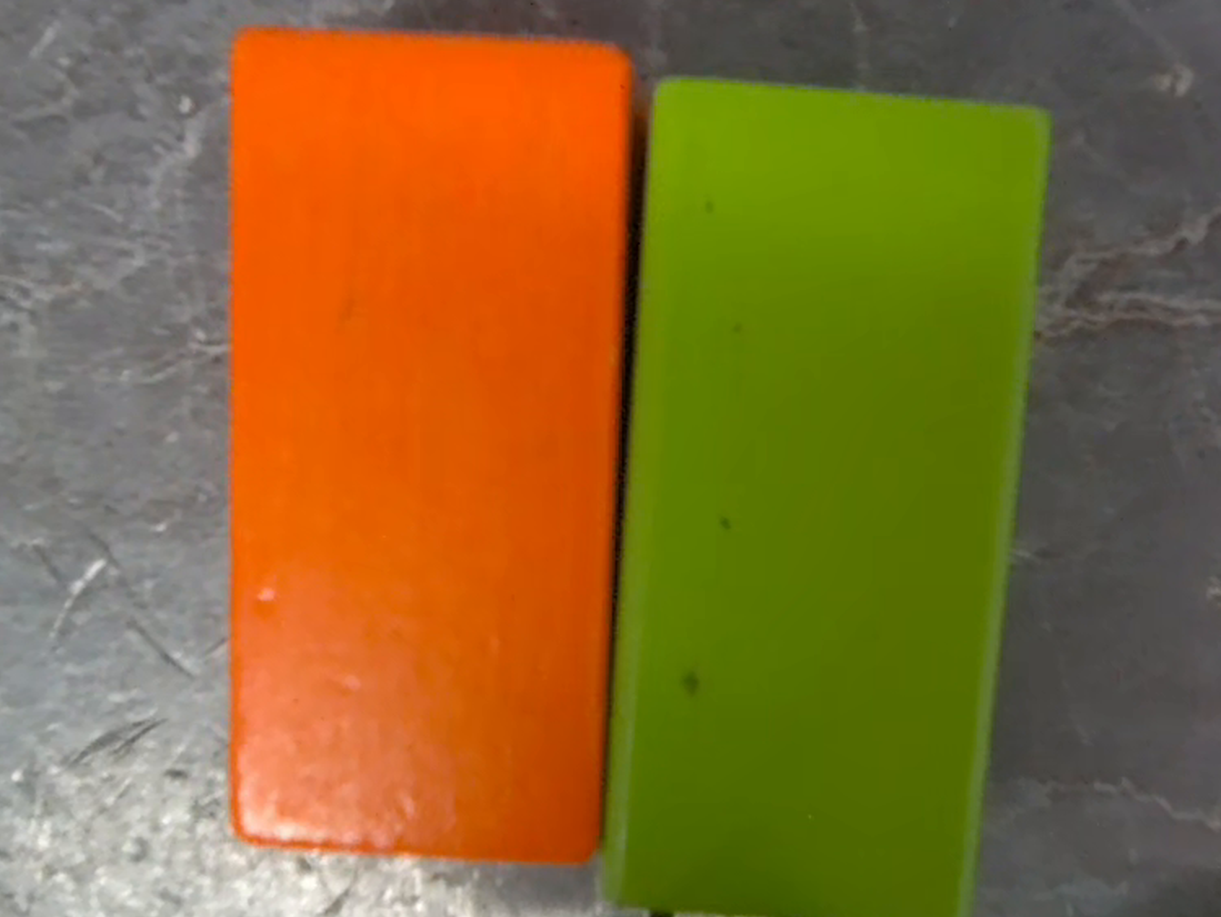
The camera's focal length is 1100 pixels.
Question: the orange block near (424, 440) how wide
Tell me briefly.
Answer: Somewhere near 3.0 centimetres.

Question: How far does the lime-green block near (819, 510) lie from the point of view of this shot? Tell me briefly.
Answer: It's about 8.4 centimetres away.

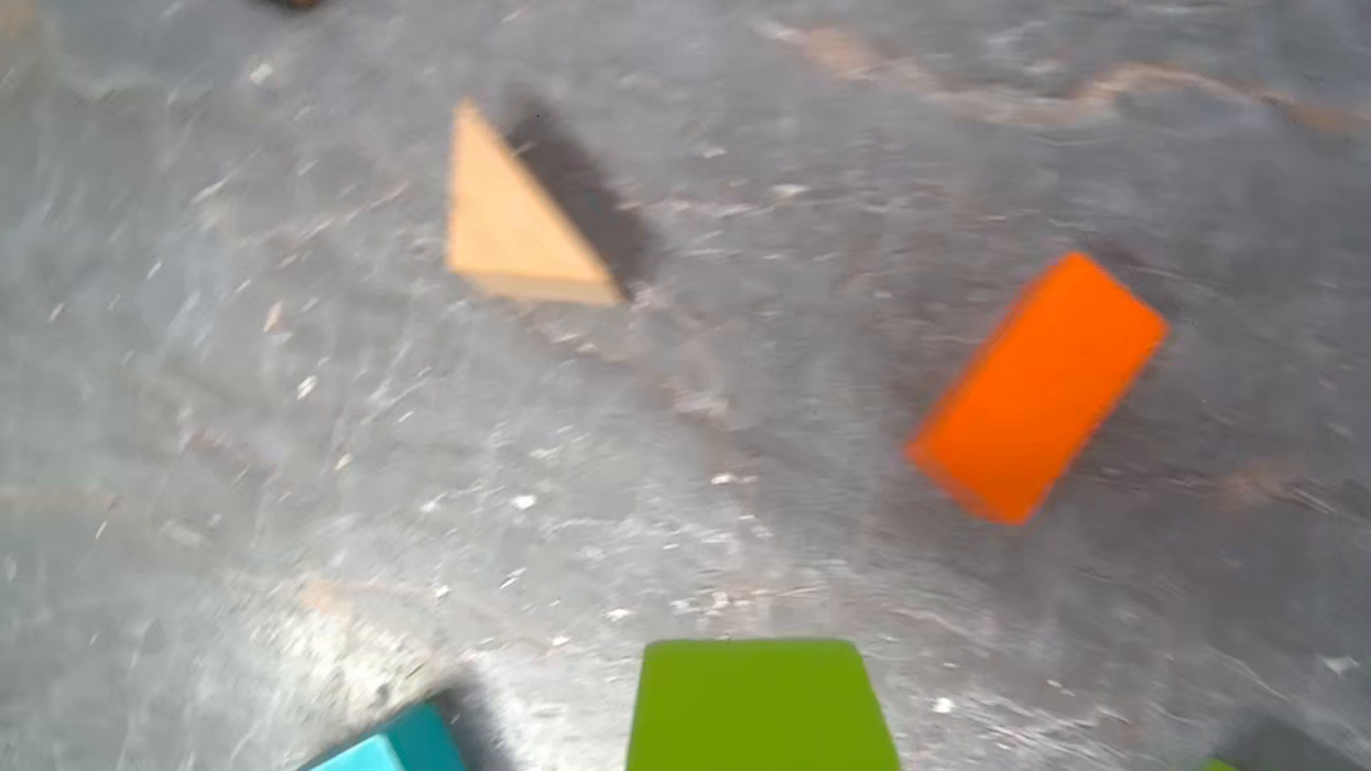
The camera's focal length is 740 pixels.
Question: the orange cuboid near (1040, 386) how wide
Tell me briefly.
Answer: Somewhere near 3.6 centimetres.

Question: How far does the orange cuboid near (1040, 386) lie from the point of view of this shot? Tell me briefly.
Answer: It's about 19.2 centimetres away.

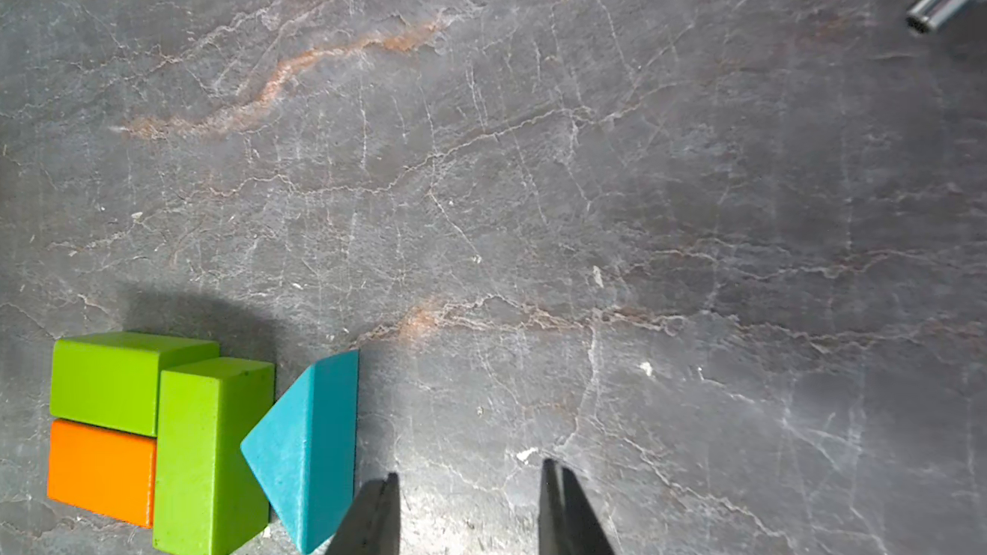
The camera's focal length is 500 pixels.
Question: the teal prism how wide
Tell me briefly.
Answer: Somewhere near 4.0 centimetres.

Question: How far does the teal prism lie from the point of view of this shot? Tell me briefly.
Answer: It's about 16.8 centimetres away.

